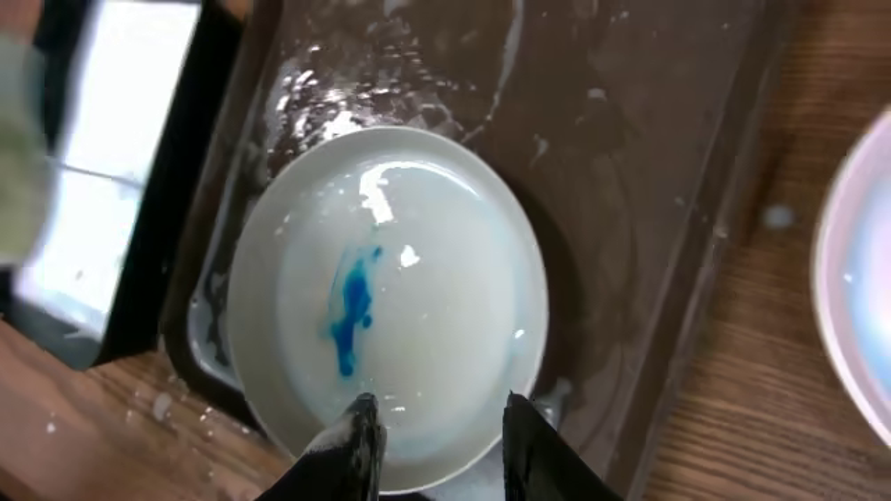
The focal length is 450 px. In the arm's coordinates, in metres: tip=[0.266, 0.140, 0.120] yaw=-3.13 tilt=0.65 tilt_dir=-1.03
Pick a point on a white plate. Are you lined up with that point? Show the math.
White plate: pixel (387, 291)
Spot straight below the gripper: (534, 357)
Offset right in the image ≈ -0.081 m
Offset up in the image ≈ 0.030 m
Image right, in the arm's axes = (cos(yaw), sin(yaw)) = (cos(-3.13), sin(-3.13)) = (-1.000, -0.012)
Image up, in the arm's axes = (-sin(yaw), cos(yaw)) = (0.012, -1.000)
Move = offset right * image right + offset up * image up = -0.081 * (-1.000, -0.012) + 0.030 * (0.012, -1.000) = (0.081, -0.029) m
Goal = tip + move = (0.266, 0.140) + (0.081, -0.029) = (0.347, 0.111) m
Distance to move = sqrt(0.081^2 + (-0.029)^2) = 0.086 m
Lined up (within 0.02 m)? 0.086 >= 0.02, so no
